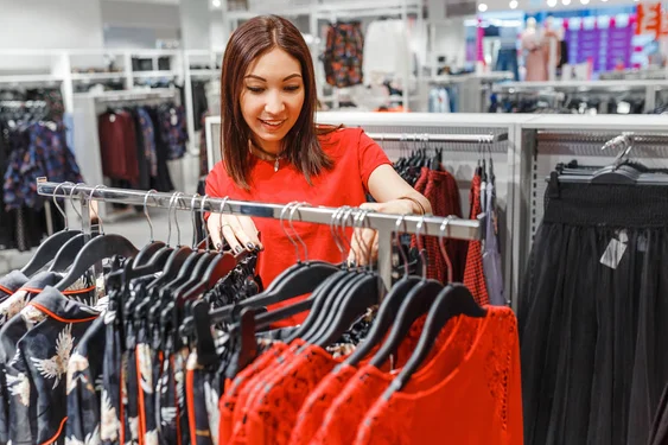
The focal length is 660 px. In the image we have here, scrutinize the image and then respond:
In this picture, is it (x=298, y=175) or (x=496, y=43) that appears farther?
(x=496, y=43)

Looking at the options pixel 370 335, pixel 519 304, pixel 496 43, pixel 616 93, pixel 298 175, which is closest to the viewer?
pixel 370 335

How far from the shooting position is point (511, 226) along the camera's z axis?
2250 mm

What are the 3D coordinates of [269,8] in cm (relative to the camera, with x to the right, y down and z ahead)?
(-69, -230, 703)

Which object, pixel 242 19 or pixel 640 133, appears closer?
pixel 640 133

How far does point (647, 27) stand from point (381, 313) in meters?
5.70

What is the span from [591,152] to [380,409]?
5.45 ft

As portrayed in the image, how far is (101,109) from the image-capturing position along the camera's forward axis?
6240 mm

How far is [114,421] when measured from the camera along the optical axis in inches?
41.9

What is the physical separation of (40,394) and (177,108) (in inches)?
234

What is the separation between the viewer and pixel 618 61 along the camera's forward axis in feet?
43.8

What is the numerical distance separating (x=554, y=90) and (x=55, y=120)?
4096 mm

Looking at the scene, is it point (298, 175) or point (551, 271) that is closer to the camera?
point (298, 175)

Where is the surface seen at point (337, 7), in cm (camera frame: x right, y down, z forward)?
(3, -183, 556)

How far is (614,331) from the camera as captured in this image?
1.86m

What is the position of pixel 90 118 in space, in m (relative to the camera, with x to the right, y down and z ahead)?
(-2.26, -0.97, 6.08)

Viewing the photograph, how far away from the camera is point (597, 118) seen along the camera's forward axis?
2.14 meters

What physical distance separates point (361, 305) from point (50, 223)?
426cm

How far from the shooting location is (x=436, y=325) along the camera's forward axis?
3.31ft

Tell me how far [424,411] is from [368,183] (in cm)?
78

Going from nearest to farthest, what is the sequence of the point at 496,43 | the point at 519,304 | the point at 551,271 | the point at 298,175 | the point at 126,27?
1. the point at 298,175
2. the point at 551,271
3. the point at 519,304
4. the point at 496,43
5. the point at 126,27

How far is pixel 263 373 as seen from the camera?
91 cm

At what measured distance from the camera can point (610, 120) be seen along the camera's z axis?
2097mm
